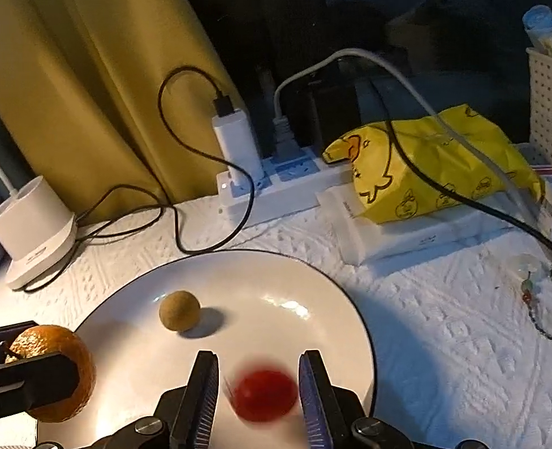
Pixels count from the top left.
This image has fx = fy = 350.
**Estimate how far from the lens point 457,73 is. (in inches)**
14.4 in

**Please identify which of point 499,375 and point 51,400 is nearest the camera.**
Point 51,400

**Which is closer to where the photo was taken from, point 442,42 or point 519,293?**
Point 519,293

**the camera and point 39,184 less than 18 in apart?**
Yep

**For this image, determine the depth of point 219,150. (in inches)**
12.5 in

